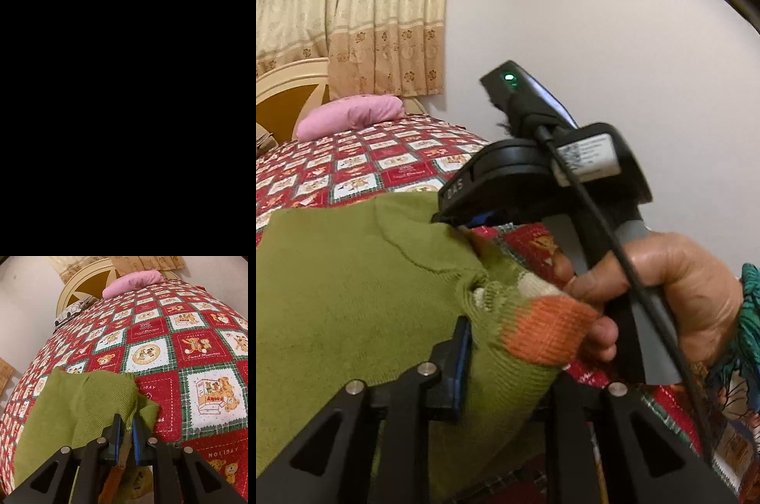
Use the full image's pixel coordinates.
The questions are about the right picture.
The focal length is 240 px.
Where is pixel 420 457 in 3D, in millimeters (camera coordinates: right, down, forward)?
(-21, 51, 40)

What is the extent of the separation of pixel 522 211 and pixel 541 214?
12 millimetres

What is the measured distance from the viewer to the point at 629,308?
11.2 cm

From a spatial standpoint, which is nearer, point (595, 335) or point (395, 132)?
point (595, 335)

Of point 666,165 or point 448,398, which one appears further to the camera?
point 666,165

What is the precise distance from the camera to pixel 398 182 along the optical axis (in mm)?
349

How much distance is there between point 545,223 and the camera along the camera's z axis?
0.147 meters

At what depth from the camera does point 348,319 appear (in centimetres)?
12.3

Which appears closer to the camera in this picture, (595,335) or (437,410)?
(437,410)

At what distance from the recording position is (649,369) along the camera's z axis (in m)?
0.100

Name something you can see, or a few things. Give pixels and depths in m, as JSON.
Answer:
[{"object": "red patchwork bedspread", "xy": [347, 171], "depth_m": 0.395}, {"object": "small olive-green knitted sweater", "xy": [339, 303], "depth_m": 0.130}]

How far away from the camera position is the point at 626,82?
850 mm

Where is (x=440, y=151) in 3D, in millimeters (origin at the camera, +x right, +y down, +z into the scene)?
(-150, -235, 504)

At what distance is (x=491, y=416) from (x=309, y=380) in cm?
11.0

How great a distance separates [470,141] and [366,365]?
645mm

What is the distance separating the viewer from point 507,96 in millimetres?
128

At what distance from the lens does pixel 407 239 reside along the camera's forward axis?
18.1cm

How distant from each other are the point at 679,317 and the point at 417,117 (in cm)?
133.5
